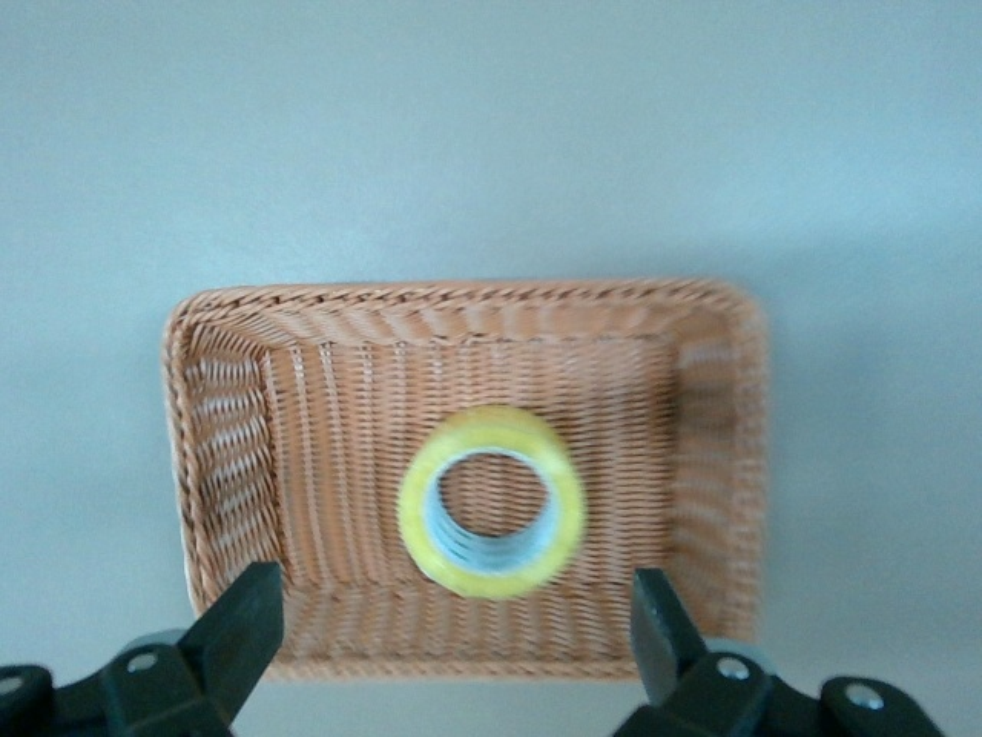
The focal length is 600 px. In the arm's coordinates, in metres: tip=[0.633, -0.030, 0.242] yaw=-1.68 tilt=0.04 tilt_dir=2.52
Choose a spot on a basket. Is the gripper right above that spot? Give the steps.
Basket: pixel (309, 392)
Where the gripper would land: (485, 440)
Gap right in the picture ~ -0.120 m
Gap up in the picture ~ 0.023 m
Picture right, in the arm's axes = (cos(yaw), sin(yaw)) = (cos(-1.68), sin(-1.68)) = (-0.109, -0.994)
Picture up, in the arm's axes = (-sin(yaw), cos(yaw)) = (0.994, -0.109)
Move = gap right * picture right + gap up * picture up = -0.120 * (-0.109, -0.994) + 0.023 * (0.994, -0.109) = (0.036, 0.117) m
Target = tip + move = (0.633, -0.030) + (0.036, 0.117) = (0.669, 0.087) m
Length of the move = sqrt(0.036**2 + 0.117**2) = 0.122 m
Lined up (within 0.02 m)? 0.122 >= 0.02, so no
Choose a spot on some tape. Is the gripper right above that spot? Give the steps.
Tape: pixel (471, 564)
Where the gripper would land: (485, 440)
Gap right in the picture ~ -0.011 m
Gap up in the picture ~ -0.082 m
Picture right, in the arm's axes = (cos(yaw), sin(yaw)) = (cos(-1.68), sin(-1.68)) = (-0.109, -0.994)
Picture up, in the arm's axes = (-sin(yaw), cos(yaw)) = (0.994, -0.109)
Move = gap right * picture right + gap up * picture up = -0.011 * (-0.109, -0.994) + (-0.082) * (0.994, -0.109) = (-0.080, 0.020) m
Target = tip + move = (0.633, -0.030) + (-0.080, 0.020) = (0.553, -0.010) m
Length of the move = sqrt((-0.080)**2 + 0.020**2) = 0.082 m
Lined up (within 0.02 m)? 0.082 >= 0.02, so no
